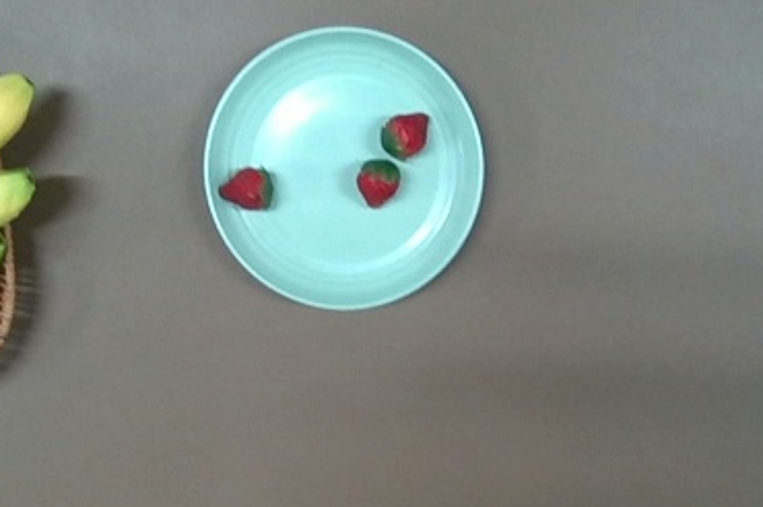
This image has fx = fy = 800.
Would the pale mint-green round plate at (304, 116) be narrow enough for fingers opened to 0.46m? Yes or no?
Yes

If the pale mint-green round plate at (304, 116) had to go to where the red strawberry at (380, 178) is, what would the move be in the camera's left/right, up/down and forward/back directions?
0.055m to the right, 0.049m down, 0.020m back

